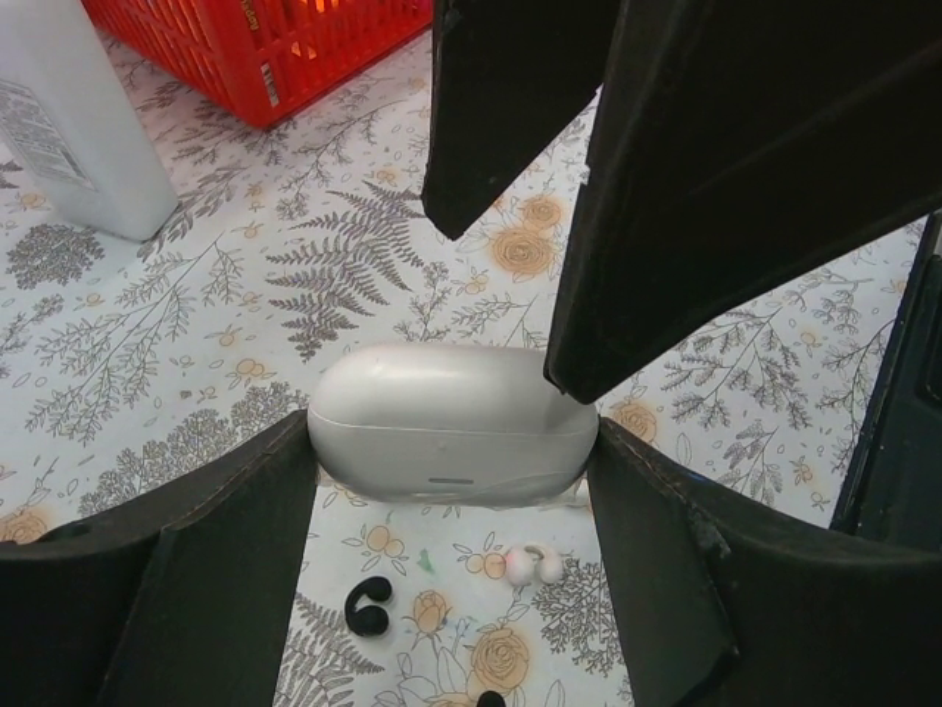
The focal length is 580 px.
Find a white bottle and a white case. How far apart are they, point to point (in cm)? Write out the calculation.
White bottle: pixel (66, 120), depth: about 31.1 cm
White case: pixel (451, 420), depth: about 12.4 cm
Offset in the image plane: about 25.6 cm
Depth offset = 31.1 - 12.4 = 18.7 cm
Total distance = sqrt(offset in the image plane^2 + depth offset^2) = sqrt(25.6^2 + 18.7^2) = 31.7 cm
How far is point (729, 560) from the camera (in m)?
0.072
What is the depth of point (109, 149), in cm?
33.8
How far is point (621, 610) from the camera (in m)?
0.120
